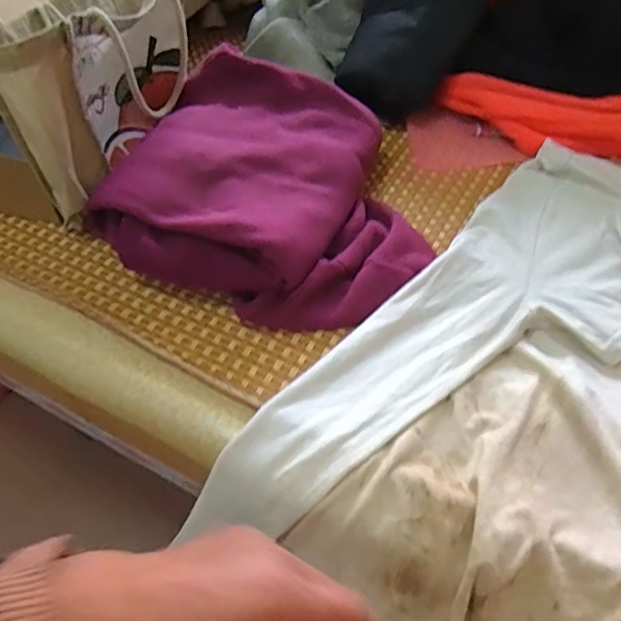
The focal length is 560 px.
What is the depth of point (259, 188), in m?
0.54
